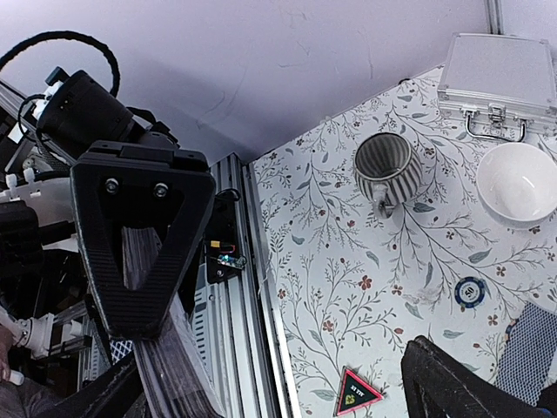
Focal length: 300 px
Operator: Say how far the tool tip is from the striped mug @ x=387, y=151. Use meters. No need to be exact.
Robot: Close to 0.37 m.
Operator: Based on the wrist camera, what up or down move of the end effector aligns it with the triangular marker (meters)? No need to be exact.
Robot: 0.25 m down in the tool frame.
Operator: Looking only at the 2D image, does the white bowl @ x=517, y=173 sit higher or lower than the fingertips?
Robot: The white bowl @ x=517, y=173 is higher in the 2D image.
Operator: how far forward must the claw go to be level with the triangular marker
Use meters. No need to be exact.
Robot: I'd say 0.12 m.
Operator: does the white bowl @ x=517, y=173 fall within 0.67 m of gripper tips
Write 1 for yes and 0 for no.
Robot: 1
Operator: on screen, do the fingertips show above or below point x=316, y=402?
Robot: The fingertips appear above point x=316, y=402 in the camera image.
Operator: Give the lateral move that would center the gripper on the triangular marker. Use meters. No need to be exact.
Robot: Approximately 0.09 m to the right.
